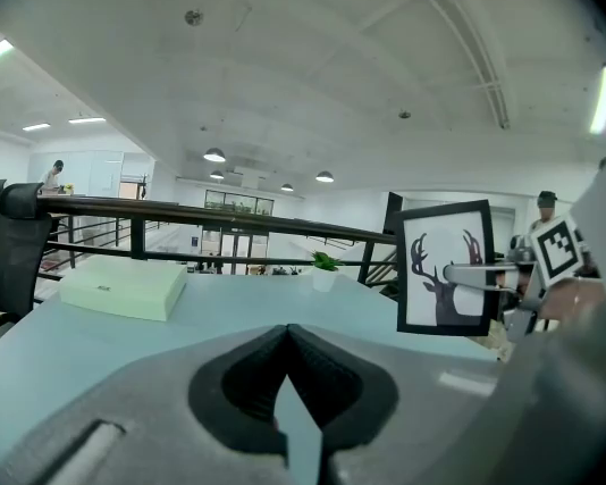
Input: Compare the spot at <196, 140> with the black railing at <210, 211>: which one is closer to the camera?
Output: the black railing at <210, 211>
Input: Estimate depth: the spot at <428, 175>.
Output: 3.19 metres
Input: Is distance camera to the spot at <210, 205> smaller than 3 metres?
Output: no
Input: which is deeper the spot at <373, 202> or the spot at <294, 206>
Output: the spot at <294, 206>
